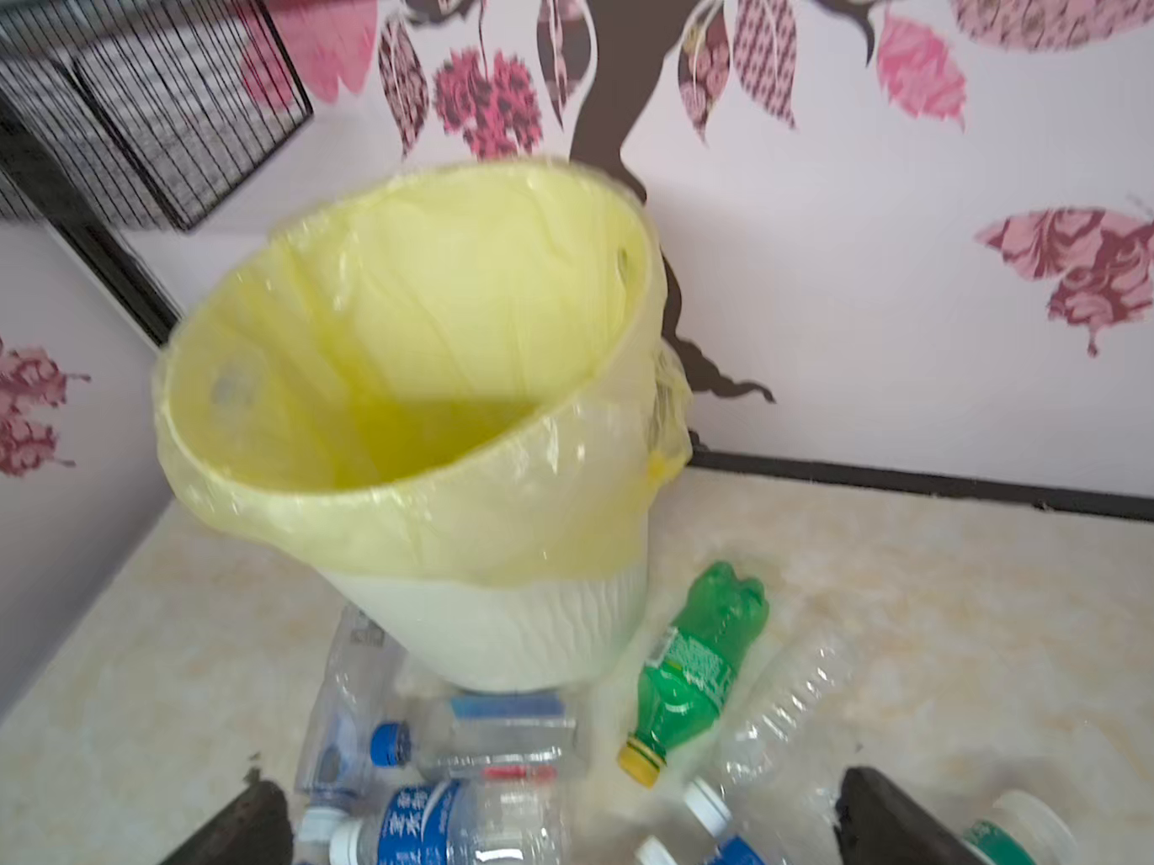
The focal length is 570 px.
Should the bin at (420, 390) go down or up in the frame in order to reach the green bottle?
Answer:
down
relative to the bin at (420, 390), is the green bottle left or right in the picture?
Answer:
right
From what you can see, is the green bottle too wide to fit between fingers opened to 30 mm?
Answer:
yes
